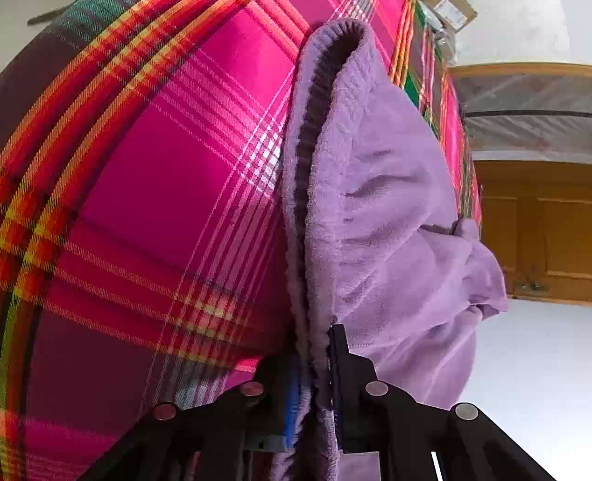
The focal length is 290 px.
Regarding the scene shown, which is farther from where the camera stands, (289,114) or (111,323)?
(289,114)

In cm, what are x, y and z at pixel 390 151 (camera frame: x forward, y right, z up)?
(16.1, 5.5, 5.4)

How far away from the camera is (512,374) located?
1.02 meters

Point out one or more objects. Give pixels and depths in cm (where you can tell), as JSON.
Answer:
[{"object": "pink plaid cloth", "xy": [157, 169], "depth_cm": 7.9}, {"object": "purple fleece garment", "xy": [391, 197], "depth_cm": 15.0}, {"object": "wooden door", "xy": [590, 240]}, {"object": "cardboard box", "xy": [449, 6]}]

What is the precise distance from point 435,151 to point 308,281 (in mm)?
155

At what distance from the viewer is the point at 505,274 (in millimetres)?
1125

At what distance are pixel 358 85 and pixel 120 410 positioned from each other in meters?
0.17

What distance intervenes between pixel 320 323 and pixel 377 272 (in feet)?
0.17

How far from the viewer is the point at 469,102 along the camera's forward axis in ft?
4.53

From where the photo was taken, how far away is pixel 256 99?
0.348ft

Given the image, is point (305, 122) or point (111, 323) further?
point (305, 122)

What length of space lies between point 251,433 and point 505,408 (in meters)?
1.55

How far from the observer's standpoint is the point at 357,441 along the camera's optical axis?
0.06m

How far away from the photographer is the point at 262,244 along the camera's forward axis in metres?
0.11

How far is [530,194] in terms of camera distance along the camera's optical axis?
1.29m

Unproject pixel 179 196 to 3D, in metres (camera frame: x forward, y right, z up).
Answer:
(0.086, -0.037, 0.014)

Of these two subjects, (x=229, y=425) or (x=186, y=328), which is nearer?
(x=229, y=425)

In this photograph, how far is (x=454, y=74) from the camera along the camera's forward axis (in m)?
1.07
